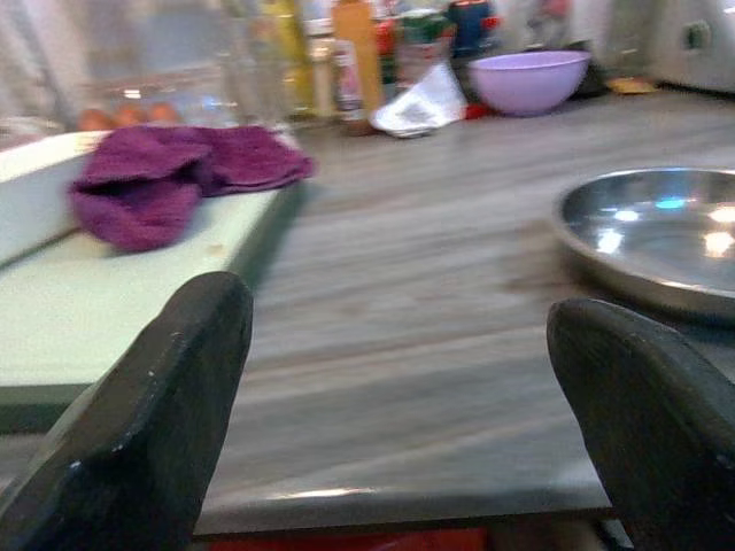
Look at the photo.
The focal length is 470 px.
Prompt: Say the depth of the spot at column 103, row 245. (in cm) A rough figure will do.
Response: 30 centimetres.

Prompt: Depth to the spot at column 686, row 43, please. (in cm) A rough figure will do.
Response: 57 centimetres.

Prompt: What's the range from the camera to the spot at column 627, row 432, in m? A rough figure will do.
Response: 0.07 metres.

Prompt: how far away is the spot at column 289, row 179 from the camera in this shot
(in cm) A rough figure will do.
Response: 38 centimetres.

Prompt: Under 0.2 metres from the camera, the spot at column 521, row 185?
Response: Nope.

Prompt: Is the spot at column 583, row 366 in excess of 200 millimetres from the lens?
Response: Nope.

